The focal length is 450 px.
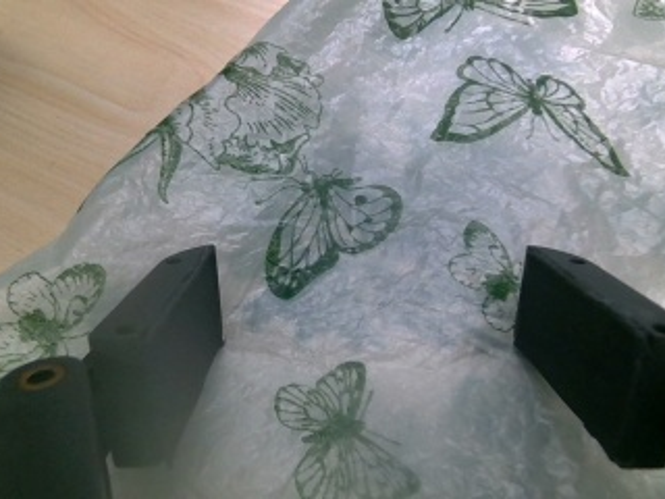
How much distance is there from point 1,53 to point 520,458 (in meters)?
0.20

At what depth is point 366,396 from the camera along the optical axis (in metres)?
0.09

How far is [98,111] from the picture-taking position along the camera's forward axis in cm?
14.1

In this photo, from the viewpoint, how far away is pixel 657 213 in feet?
0.37

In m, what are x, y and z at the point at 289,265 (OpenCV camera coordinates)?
(-0.010, 0.004, 0.105)

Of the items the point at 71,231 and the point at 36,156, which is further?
the point at 36,156

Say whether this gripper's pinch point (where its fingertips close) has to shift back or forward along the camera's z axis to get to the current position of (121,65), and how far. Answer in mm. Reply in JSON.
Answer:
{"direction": "forward", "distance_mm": 39}

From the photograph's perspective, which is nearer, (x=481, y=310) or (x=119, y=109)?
(x=481, y=310)

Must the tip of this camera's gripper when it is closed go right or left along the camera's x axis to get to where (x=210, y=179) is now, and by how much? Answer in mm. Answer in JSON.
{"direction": "left", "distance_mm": 37}

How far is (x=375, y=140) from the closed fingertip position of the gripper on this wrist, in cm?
3.5

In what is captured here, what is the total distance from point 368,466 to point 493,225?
6.3cm

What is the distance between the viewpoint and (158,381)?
62 millimetres

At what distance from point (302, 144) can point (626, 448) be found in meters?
0.09

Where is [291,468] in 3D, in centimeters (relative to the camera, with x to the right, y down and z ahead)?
(-0.8, 4.2, 8.7)

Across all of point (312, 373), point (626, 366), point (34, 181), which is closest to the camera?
point (626, 366)

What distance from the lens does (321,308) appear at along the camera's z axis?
10.2 cm

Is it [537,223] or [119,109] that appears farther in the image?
[119,109]

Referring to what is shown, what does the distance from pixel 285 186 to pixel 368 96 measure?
0.122 ft

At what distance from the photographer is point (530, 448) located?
8.8 cm

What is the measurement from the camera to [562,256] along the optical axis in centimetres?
8.2

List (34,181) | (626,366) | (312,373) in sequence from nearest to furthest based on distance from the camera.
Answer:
1. (626,366)
2. (312,373)
3. (34,181)

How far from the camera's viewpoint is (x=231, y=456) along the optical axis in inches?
3.42

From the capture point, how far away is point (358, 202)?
10.8 cm

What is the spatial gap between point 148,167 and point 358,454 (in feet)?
0.26

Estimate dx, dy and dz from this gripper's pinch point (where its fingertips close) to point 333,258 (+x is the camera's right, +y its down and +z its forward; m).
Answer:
(-0.008, -0.004, -0.006)

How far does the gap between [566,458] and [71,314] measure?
0.334 feet

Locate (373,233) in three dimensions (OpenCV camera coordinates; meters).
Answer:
(0.010, -0.004, 0.109)
